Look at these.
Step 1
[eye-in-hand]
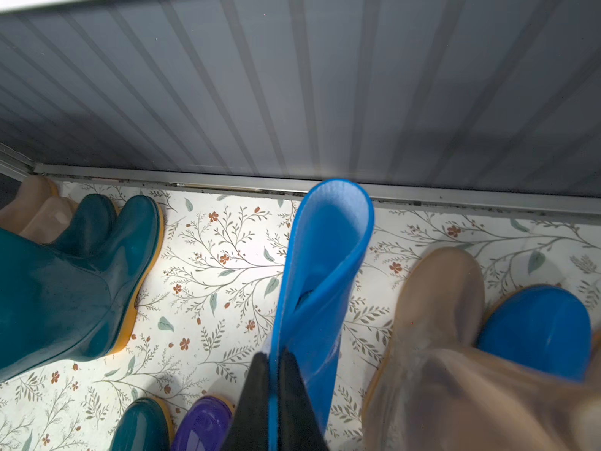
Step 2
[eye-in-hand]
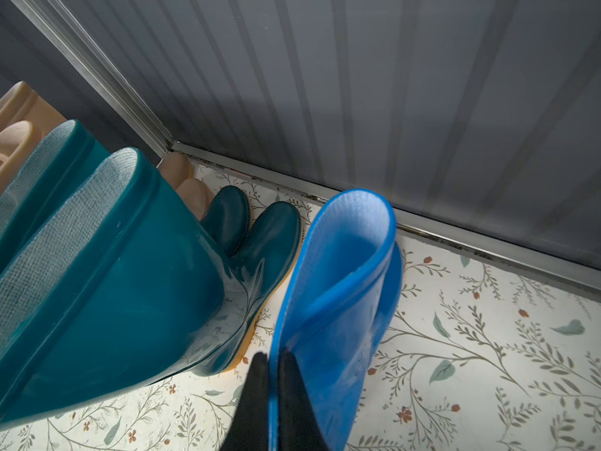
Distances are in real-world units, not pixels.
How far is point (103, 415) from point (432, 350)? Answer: I'd say 46.3 cm.
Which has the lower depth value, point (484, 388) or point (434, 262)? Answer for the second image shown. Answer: Point (484, 388) is in front.
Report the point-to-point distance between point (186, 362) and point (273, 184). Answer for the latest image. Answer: Approximately 32.0 cm.
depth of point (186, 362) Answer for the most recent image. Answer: I'd estimate 22.2 cm.
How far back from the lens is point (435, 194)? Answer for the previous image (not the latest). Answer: Somewhere near 40.5 cm.
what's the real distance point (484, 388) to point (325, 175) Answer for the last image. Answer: roughly 31.6 cm
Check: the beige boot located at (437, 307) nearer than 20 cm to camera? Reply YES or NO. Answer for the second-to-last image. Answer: NO
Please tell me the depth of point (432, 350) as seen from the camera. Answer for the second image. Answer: That's 31.1 cm.
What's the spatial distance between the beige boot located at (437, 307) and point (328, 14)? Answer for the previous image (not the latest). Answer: About 28.9 cm, straight-line.
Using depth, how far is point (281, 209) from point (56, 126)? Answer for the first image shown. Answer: Roughly 41.8 cm.
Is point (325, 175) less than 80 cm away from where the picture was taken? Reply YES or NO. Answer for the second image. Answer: YES
